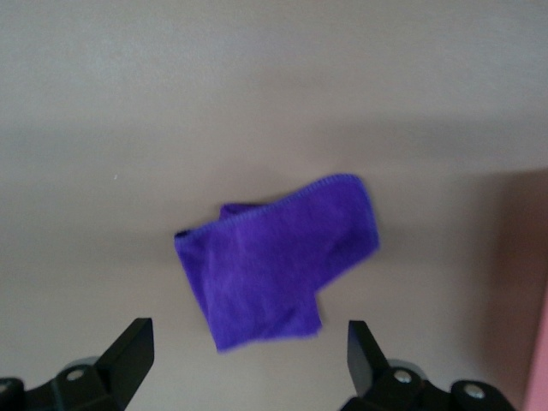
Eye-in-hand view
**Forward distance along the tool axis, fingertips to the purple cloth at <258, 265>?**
3.8 in

